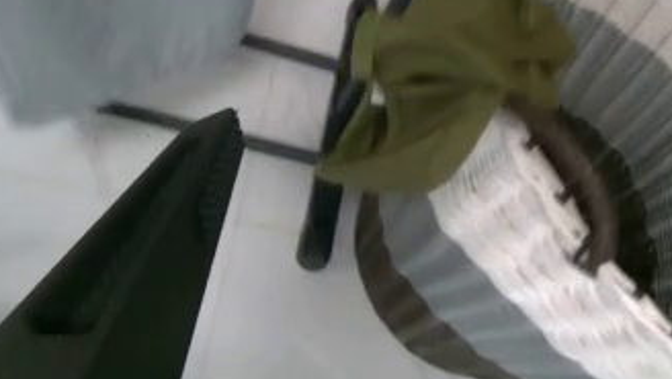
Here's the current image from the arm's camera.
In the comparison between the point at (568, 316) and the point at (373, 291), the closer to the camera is the point at (568, 316).
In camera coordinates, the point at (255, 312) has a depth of 791 millimeters.
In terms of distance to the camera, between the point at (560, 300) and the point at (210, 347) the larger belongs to the point at (210, 347).
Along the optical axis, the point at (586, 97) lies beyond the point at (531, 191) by 320 millimeters.
